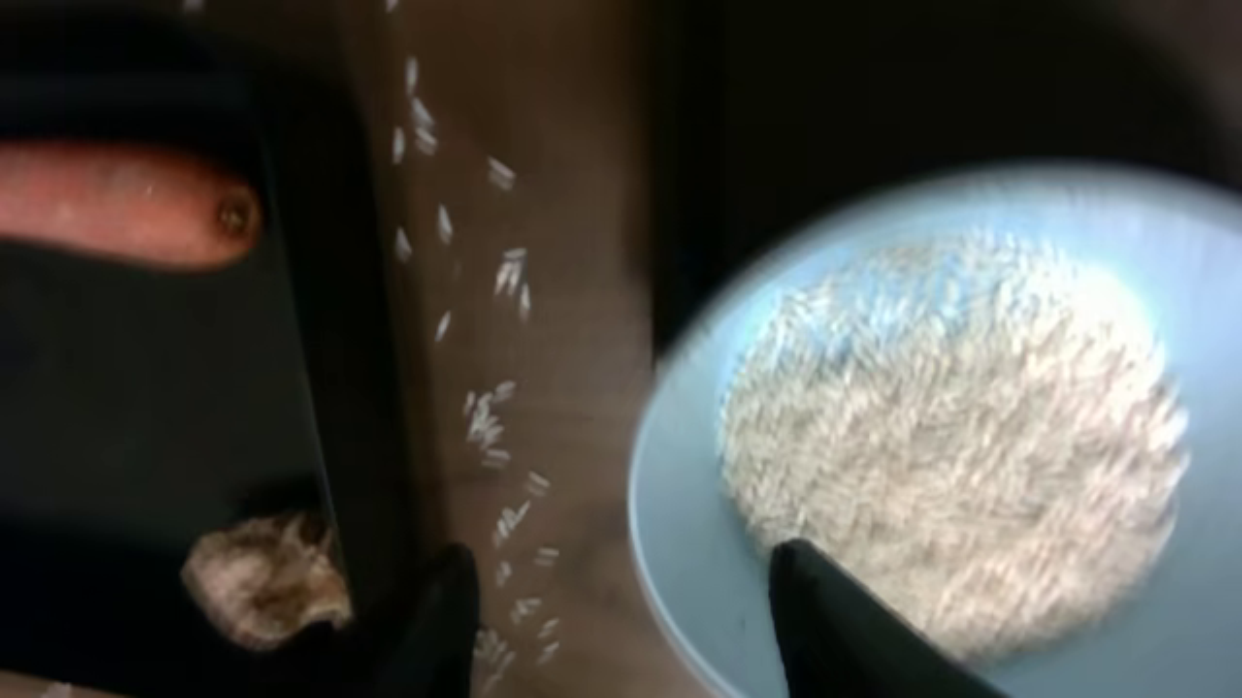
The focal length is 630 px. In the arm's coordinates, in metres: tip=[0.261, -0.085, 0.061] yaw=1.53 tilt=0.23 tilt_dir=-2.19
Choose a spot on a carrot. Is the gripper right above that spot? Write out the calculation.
Carrot: pixel (140, 204)
Spot straight below the gripper: (666, 427)
Gap right in the image ≈ -0.120 m
Gap up in the image ≈ 0.047 m
Image right, in the arm's axes = (cos(yaw), sin(yaw)) = (cos(1.53), sin(1.53)) = (0.041, 0.999)
Image up, in the arm's axes = (-sin(yaw), cos(yaw)) = (-0.999, 0.041)
Move = gap right * image right + gap up * image up = -0.120 * (0.041, 0.999) + 0.047 * (-0.999, 0.041) = (-0.052, -0.118) m
New position = tip + move = (0.261, -0.085) + (-0.052, -0.118) = (0.209, -0.203) m
Distance to move = sqrt((-0.052)^2 + (-0.118)^2) = 0.129 m
Lined up (within 0.02 m)? 0.129 >= 0.02, so no
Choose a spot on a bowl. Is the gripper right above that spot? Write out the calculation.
Bowl: pixel (1145, 223)
Spot straight below the gripper: (666, 427)
Gap right in the image ≈ 0.089 m
Gap up in the image ≈ 0.048 m
Image right, in the arm's axes = (cos(yaw), sin(yaw)) = (cos(1.53), sin(1.53)) = (0.041, 0.999)
Image up, in the arm's axes = (-sin(yaw), cos(yaw)) = (-0.999, 0.041)
Move = gap right * image right + gap up * image up = 0.089 * (0.041, 0.999) + 0.048 * (-0.999, 0.041) = (-0.044, 0.091) m
New position = tip + move = (0.261, -0.085) + (-0.044, 0.091) = (0.217, 0.006) m
Distance to move = sqrt((-0.044)^2 + 0.091^2) = 0.101 m
Lined up (within 0.02 m)? 0.101 >= 0.02, so no
